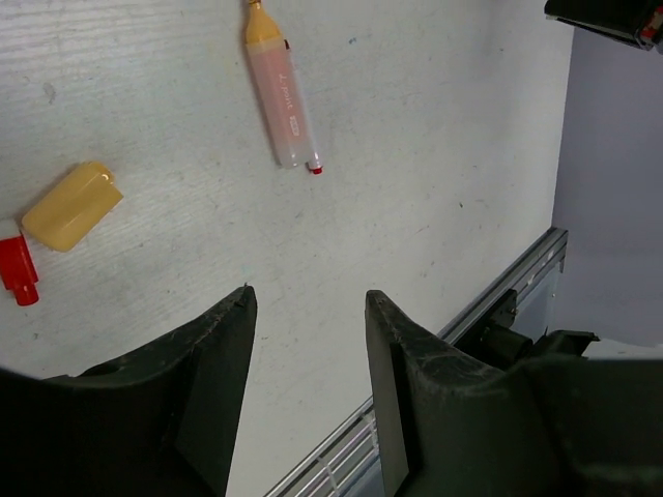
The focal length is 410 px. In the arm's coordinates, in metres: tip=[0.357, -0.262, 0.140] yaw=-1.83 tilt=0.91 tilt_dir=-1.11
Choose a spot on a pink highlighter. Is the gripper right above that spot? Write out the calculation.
Pink highlighter: at (282, 104)
Spot straight below the gripper: (166, 230)
Gap right in the picture ≈ 0.074 m
Gap up in the picture ≈ 0.069 m
Picture right, in the arm's axes = (cos(yaw), sin(yaw)) = (cos(-1.83), sin(-1.83)) = (-0.256, -0.967)
Picture up, in the arm's axes = (-sin(yaw), cos(yaw)) = (0.967, -0.256)
Move = gap right · picture right + gap up · picture up = 0.074 · (-0.256, -0.967) + 0.069 · (0.967, -0.256) = (0.048, -0.089) m
Goal = tip + move = (0.357, -0.262) + (0.048, -0.089) = (0.405, -0.351) m
Length of the move = √(0.048² + (-0.089)²) = 0.101 m
Lined up (within 0.02 m)? 0.101 ≥ 0.02, so no
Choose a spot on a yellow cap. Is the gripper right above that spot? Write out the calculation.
Yellow cap: at (71, 205)
Spot straight below the gripper: (166, 230)
Gap right in the picture ≈ -0.049 m
Gap up in the picture ≈ 0.025 m
Picture right, in the arm's axes = (cos(yaw), sin(yaw)) = (cos(-1.83), sin(-1.83)) = (-0.256, -0.967)
Picture up, in the arm's axes = (-sin(yaw), cos(yaw)) = (0.967, -0.256)
Move = gap right · picture right + gap up · picture up = -0.049 · (-0.256, -0.967) + 0.025 · (0.967, -0.256) = (0.037, 0.041) m
Goal = tip + move = (0.357, -0.262) + (0.037, 0.041) = (0.394, -0.221) m
Length of the move = √(0.037² + 0.041²) = 0.055 m
Lined up (within 0.02 m)? 0.055 ≥ 0.02, so no
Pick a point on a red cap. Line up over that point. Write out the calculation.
Red cap: at (17, 272)
Spot straight below the gripper: (166, 230)
Gap right in the picture ≈ -0.075 m
Gap up in the picture ≈ -0.003 m
Picture right, in the arm's axes = (cos(yaw), sin(yaw)) = (cos(-1.83), sin(-1.83)) = (-0.256, -0.967)
Picture up, in the arm's axes = (-sin(yaw), cos(yaw)) = (0.967, -0.256)
Move = gap right · picture right + gap up · picture up = -0.075 · (-0.256, -0.967) + (-0.003) · (0.967, -0.256) = (0.016, 0.073) m
Goal = tip + move = (0.357, -0.262) + (0.016, 0.073) = (0.373, -0.189) m
Length of the move = √(0.016² + 0.073²) = 0.075 m
Lined up before the move (within 0.02 m)? 0.075 ≥ 0.02, so no
